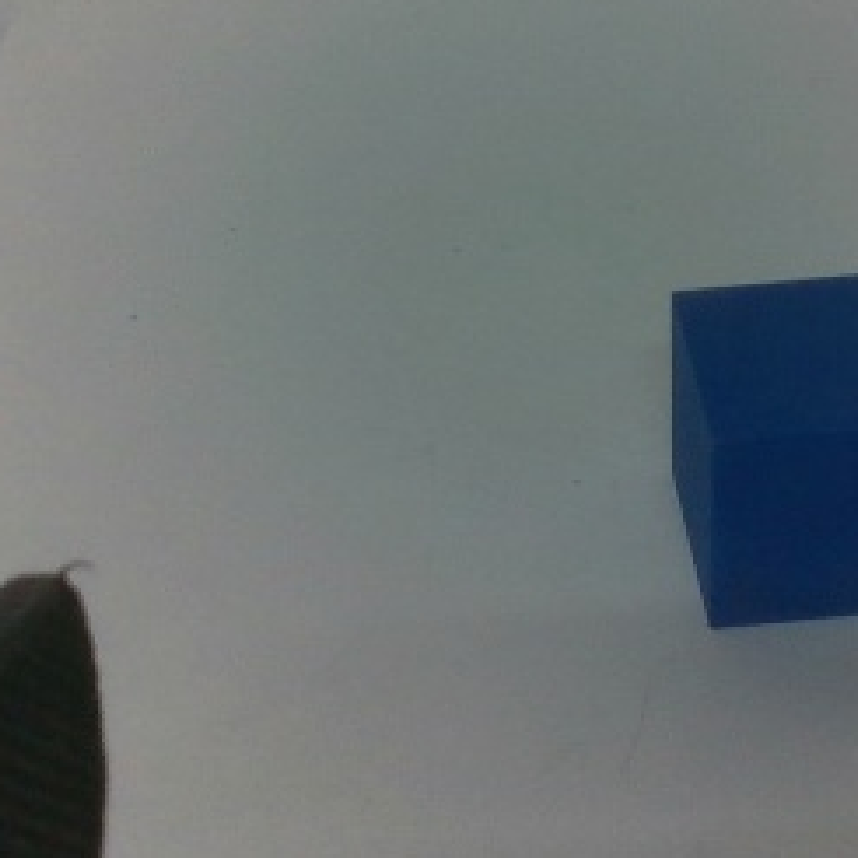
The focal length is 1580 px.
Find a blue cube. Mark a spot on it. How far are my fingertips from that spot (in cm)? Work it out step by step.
Where the fingertips would meet: pixel (580, 683), depth ≈ 11.9 cm
Blue cube: pixel (821, 446), depth ≈ 29.0 cm
Ahead = object depth − fingertip depth = 29.0 − 11.9 = 17.1 cm
Right of the fingertips ≈ 5.0 cm
Down from the fingertips ≈ 0.1 cm
Total distance = √(ahead² + right² + down²) = √(17.1² + 5.0² + 0.1²) = 17.8 cm
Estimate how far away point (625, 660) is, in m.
0.32
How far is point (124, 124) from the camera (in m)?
0.52
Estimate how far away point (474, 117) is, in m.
0.51
